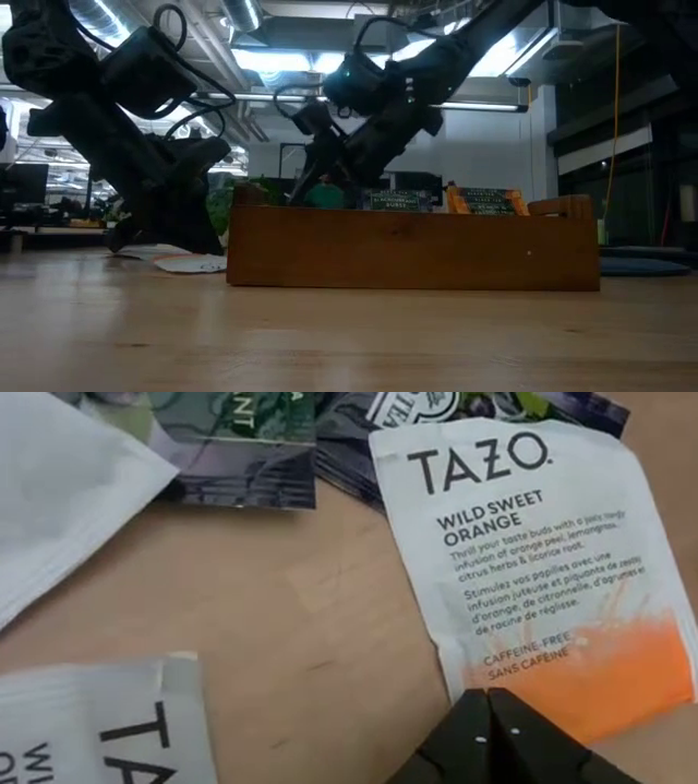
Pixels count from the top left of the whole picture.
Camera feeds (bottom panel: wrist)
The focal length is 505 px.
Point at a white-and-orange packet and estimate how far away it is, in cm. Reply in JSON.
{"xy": [543, 557], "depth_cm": 11.5}
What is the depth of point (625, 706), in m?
0.113
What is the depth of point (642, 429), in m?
0.161
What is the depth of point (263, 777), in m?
0.086
